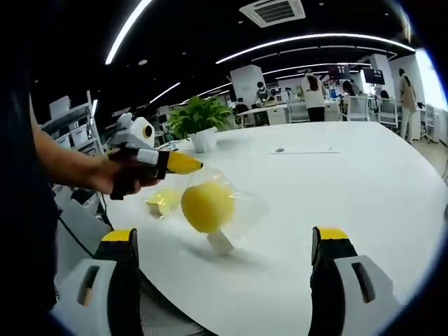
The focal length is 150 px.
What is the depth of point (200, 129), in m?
0.80
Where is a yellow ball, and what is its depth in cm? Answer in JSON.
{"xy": [207, 202], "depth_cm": 19.1}
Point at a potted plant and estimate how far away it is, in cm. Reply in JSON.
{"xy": [198, 127], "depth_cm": 79.4}
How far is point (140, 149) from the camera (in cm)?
19.9
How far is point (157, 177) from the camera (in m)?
0.23
